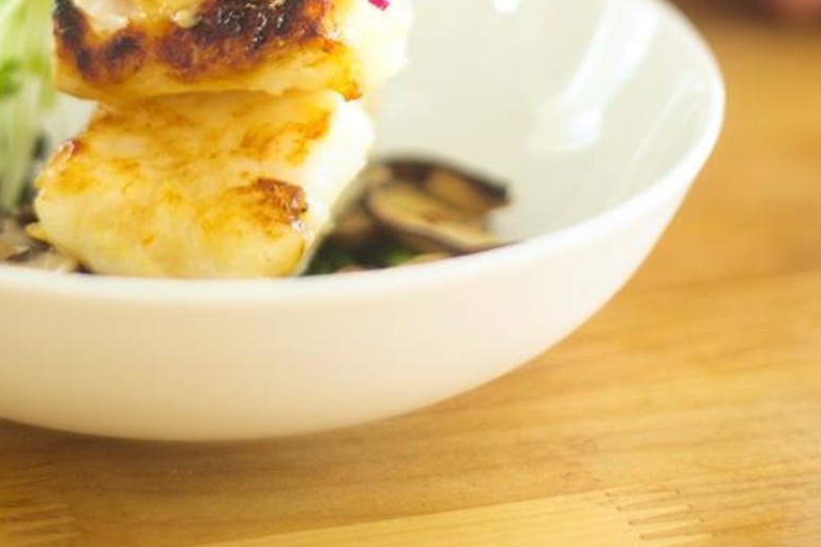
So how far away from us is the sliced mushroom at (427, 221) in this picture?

Close to 512 mm.

